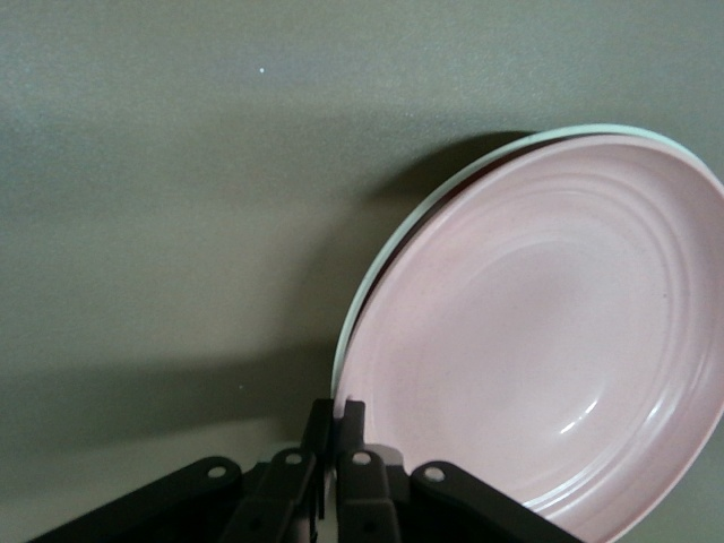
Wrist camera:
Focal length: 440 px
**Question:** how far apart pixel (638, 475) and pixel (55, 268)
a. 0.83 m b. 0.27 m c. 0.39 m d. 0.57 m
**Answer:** b

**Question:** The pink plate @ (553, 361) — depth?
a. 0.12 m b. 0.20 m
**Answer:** b

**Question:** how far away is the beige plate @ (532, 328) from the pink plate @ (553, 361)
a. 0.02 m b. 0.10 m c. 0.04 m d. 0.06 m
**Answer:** a

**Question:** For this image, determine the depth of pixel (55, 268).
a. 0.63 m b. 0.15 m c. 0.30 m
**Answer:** b

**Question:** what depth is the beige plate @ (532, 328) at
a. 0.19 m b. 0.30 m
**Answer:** a

